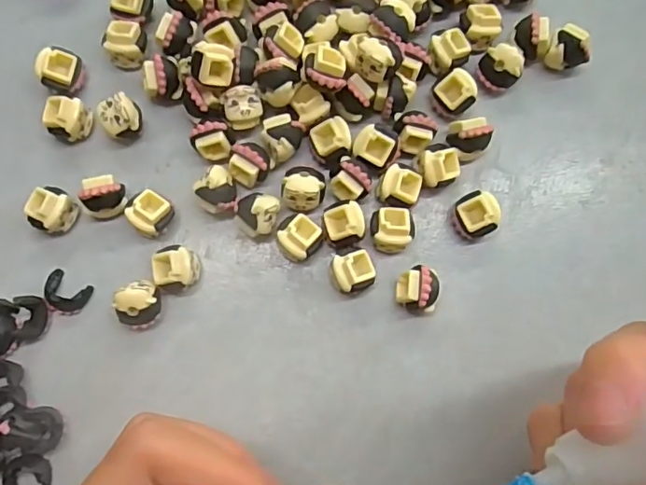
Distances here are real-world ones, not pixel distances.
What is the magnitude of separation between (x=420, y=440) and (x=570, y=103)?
0.477 feet

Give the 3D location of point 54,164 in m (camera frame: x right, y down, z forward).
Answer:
(-0.104, -0.030, 0.211)

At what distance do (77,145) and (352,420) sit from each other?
5.85 inches

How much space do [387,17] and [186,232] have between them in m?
0.110

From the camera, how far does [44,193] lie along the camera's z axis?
0.644 ft

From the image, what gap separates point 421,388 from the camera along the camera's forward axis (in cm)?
19.9

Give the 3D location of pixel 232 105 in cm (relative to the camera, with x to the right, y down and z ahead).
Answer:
(-3.3, -5.1, 20.2)

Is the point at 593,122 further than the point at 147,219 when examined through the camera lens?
Yes

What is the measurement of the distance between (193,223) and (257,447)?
0.085 metres

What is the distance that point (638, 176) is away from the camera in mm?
216

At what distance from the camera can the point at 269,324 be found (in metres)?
0.203

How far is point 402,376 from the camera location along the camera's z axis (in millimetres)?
201

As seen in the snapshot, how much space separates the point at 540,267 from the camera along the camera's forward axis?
0.210 m

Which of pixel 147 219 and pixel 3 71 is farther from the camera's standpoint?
pixel 3 71

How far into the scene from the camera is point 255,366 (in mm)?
201

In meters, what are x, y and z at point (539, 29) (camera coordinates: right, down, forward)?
(0.083, -0.082, 0.210)

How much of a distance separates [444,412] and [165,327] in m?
0.107

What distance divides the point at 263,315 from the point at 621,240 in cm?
14.1

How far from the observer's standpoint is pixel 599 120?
0.220 m

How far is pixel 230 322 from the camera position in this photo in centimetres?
20.4
